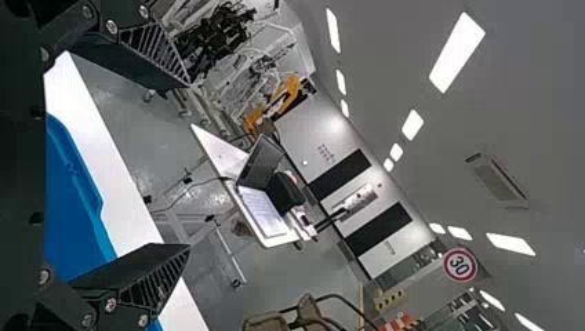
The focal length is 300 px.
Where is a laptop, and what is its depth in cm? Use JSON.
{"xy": [266, 155], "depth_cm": 133.6}
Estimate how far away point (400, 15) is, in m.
3.38
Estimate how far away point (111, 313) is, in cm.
11.1
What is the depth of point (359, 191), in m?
8.69
